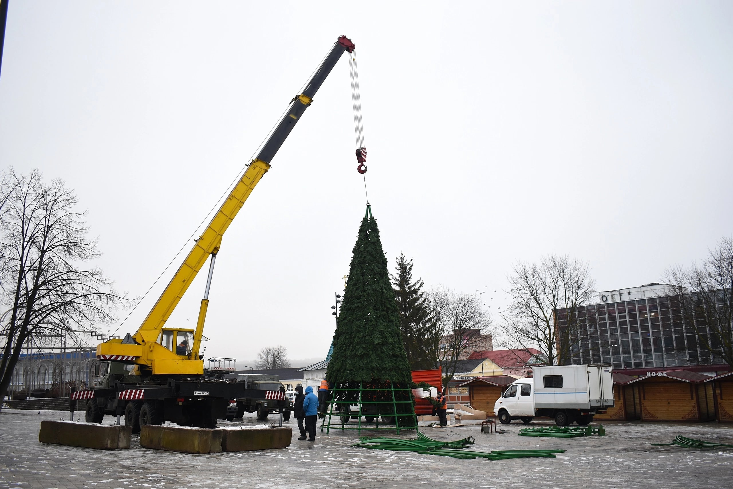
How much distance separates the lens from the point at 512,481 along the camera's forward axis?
9172 millimetres

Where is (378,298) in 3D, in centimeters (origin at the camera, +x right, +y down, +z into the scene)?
(44, 199, 2069)

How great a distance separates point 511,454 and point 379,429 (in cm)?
983

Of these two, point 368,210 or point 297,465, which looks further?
point 368,210

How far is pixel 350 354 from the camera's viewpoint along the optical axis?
2023cm

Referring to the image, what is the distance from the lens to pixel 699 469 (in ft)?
35.0

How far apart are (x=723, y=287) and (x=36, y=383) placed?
2820 inches

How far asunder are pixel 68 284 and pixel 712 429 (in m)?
30.1

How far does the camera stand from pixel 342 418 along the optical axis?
21.2m

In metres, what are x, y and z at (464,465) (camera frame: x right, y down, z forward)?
(1.95, 4.40, 11.20)

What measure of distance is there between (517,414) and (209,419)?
1524 centimetres

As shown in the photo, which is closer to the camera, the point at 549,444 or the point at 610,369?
the point at 549,444

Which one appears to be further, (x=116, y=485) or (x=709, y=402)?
(x=709, y=402)

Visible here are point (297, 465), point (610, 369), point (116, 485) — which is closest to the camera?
point (116, 485)

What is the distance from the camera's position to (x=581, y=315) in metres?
40.7

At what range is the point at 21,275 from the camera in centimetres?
2950

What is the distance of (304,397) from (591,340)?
4043 cm

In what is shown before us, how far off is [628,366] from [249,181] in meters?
67.6

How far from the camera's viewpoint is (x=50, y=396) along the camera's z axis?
52.0 metres

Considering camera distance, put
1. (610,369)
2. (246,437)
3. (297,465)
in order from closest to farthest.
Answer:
(297,465) < (246,437) < (610,369)

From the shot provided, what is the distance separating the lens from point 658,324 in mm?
70750

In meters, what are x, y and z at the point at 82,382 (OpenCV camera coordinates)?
(-26.32, 12.75, 52.25)

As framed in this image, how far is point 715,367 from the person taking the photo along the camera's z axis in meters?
45.0
